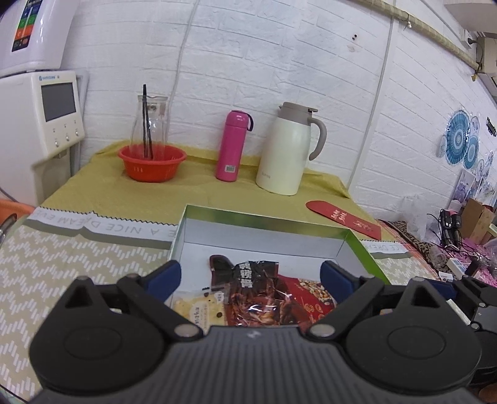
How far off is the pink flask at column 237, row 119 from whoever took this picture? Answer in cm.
59.3 cm

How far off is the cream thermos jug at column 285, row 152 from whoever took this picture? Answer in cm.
61.9 cm

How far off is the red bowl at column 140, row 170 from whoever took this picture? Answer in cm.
49.6 cm

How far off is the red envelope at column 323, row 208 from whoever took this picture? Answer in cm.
63.2 cm

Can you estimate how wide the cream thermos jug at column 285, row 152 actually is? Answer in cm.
14.7 cm

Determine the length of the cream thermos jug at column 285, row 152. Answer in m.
0.262 m

